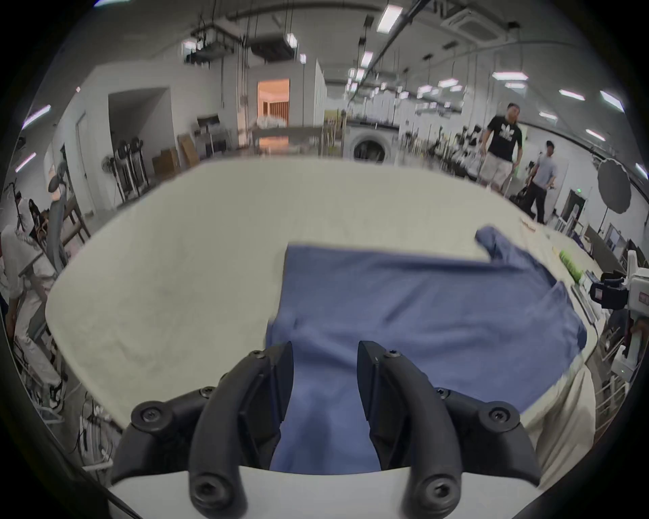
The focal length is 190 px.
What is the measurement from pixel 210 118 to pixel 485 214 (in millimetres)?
6376

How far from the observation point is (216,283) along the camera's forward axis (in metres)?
0.26

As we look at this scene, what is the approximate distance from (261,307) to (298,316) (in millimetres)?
52

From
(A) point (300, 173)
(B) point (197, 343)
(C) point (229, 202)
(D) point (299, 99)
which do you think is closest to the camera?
(B) point (197, 343)

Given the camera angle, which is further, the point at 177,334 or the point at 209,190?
the point at 209,190

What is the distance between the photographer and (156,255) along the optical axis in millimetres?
284

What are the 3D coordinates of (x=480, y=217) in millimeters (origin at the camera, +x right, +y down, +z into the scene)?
(549, -152, 524)

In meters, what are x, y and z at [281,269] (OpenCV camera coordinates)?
(-0.066, 0.015, 0.287)

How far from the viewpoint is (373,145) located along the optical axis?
1.80 meters

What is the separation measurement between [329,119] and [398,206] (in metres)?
7.39

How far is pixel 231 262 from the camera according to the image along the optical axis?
0.29 meters

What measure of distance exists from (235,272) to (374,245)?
0.25m

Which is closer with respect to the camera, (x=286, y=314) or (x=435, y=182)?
(x=286, y=314)

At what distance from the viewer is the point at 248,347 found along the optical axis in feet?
0.63

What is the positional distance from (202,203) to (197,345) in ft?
1.42

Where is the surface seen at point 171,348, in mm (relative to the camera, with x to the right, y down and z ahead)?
(-189, 110, 169)

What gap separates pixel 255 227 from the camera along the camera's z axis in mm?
372

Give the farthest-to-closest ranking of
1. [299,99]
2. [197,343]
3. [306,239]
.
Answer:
[299,99], [306,239], [197,343]

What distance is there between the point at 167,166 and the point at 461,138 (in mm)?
8086

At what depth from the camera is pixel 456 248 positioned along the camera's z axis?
36.0 centimetres

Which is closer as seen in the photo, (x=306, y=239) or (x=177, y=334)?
(x=177, y=334)

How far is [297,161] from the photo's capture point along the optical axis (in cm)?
86.8

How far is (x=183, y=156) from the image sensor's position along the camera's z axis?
3.68m
